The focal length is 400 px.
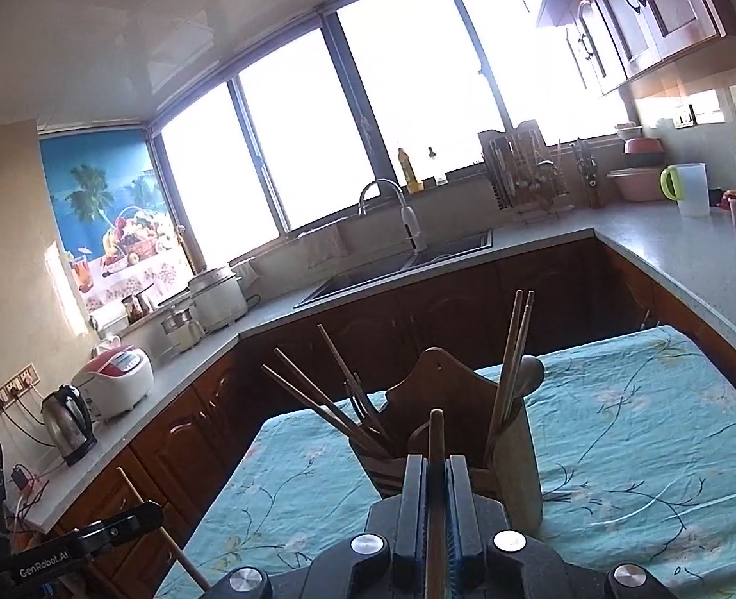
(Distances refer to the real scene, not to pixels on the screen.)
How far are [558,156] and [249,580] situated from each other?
1.671 m

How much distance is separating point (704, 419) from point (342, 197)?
1.976 m

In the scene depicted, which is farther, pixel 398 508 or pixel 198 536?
pixel 198 536

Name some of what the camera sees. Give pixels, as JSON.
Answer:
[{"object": "single chopstick", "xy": [435, 565]}]

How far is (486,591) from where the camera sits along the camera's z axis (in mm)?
57

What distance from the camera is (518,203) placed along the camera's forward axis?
1.497 metres

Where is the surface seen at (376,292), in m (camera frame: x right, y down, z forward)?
(0.029, -0.026, 1.382)

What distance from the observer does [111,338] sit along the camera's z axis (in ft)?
5.038

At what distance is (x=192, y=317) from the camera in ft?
6.152

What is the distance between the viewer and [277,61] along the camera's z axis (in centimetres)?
194.9

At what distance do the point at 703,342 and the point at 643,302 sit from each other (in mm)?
330

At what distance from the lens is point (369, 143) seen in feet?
6.356

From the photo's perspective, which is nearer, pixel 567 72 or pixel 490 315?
pixel 490 315

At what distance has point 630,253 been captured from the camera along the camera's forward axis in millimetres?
765

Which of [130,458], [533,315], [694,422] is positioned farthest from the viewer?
[533,315]

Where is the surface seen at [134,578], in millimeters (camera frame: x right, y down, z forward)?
(-737, 751, 793)

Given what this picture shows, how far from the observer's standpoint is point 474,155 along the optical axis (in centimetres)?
180.2

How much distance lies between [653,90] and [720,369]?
1.373 meters
